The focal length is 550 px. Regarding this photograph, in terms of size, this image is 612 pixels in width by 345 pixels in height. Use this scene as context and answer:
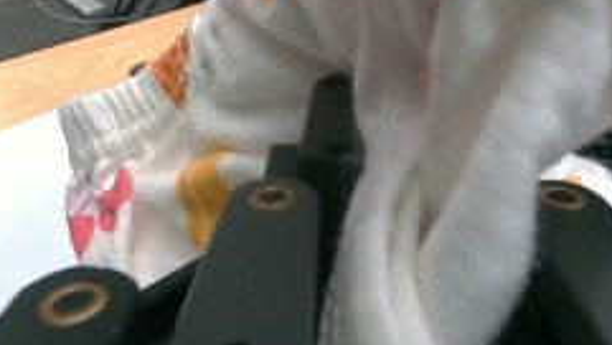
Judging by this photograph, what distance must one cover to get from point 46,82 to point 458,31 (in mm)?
491

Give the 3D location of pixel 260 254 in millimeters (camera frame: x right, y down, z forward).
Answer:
(-5, 10, 68)

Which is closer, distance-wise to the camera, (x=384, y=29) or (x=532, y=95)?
(x=532, y=95)

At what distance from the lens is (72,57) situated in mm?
529

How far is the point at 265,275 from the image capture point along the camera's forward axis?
6.4cm

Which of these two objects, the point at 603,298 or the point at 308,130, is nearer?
the point at 603,298

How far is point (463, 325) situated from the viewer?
66 mm

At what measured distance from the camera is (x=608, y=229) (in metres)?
0.071

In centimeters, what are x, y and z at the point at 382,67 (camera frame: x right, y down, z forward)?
(1.3, -1.7, 8.9)

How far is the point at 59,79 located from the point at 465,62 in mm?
495

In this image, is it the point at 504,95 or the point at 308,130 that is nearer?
the point at 504,95

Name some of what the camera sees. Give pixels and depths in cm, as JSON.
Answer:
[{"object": "cloth", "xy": [471, 95], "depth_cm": 7.0}]

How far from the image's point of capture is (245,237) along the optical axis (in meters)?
0.071

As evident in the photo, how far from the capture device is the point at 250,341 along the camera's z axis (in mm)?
56

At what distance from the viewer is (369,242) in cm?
7.1

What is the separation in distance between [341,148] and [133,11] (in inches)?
71.68

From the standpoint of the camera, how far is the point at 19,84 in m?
0.481

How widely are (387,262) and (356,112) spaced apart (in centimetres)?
3.4
